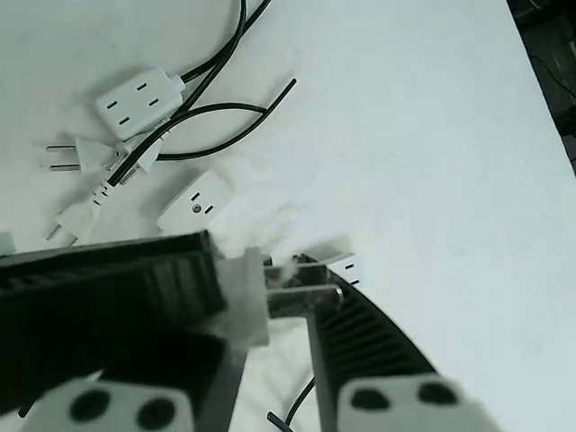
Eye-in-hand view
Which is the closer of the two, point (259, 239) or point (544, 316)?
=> point (259, 239)
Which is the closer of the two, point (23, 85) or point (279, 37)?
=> point (23, 85)
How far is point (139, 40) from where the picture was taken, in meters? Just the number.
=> 0.271
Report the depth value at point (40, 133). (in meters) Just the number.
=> 0.251
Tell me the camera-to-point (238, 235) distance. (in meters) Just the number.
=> 0.283
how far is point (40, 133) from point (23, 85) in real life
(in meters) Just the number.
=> 0.032
